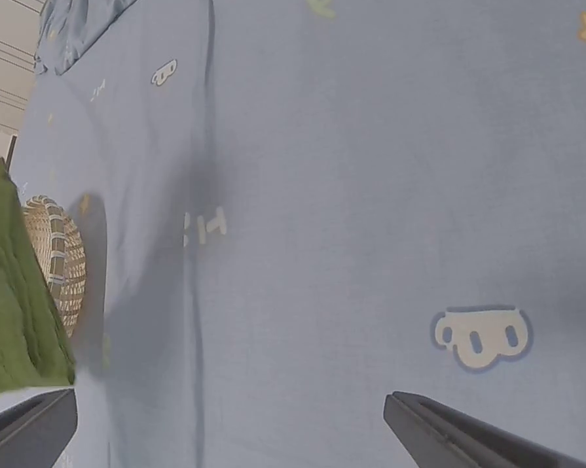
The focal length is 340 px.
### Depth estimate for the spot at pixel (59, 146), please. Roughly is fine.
around 0.58 m

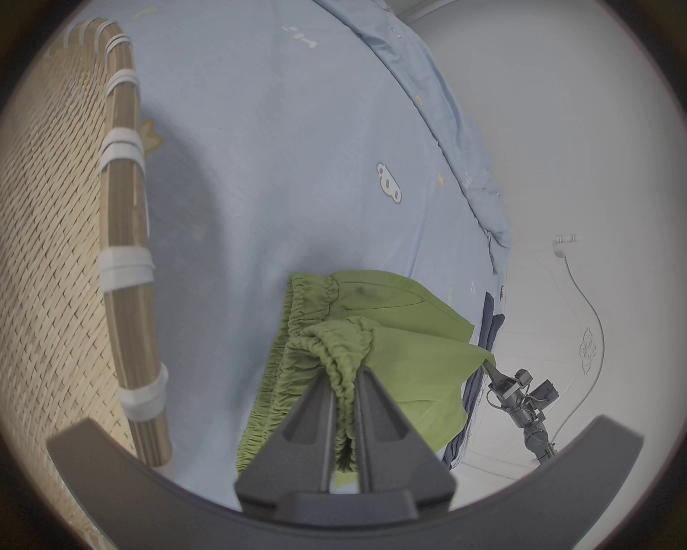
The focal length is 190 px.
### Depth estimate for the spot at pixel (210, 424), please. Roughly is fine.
around 0.08 m

